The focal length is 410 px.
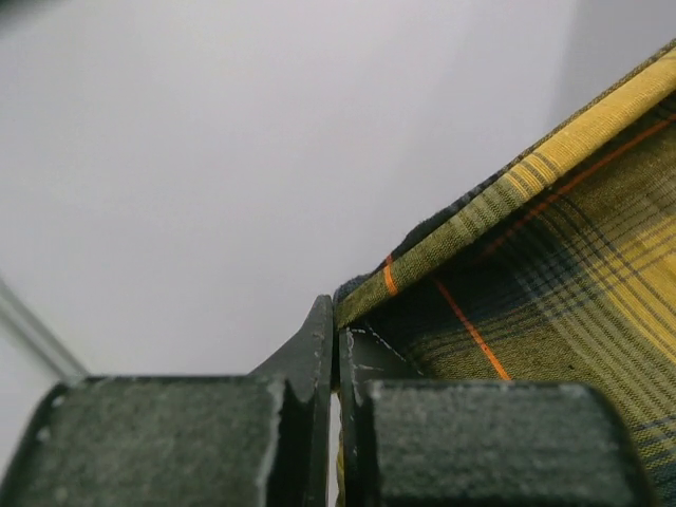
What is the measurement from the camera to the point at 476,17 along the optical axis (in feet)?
1.56

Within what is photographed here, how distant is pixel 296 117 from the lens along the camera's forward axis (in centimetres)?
50.6

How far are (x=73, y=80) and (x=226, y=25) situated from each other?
0.21 metres

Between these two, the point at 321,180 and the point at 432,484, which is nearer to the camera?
the point at 432,484

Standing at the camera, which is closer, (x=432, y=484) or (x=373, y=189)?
(x=432, y=484)

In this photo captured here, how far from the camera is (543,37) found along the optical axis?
0.47m

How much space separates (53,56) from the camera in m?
0.51

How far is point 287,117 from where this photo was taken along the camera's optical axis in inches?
19.92

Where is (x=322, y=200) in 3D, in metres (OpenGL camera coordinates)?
(-0.030, 0.064, -0.528)

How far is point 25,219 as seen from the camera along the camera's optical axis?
54.0cm

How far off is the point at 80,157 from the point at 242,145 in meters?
0.21

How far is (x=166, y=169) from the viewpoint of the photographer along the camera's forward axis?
52.1cm

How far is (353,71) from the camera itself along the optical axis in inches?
19.35

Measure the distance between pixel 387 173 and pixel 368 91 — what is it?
100mm

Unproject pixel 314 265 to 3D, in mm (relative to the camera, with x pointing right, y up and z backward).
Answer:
(-42, -20, -550)

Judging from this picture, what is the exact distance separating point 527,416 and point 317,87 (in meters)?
0.51

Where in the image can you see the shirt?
(549, 265)
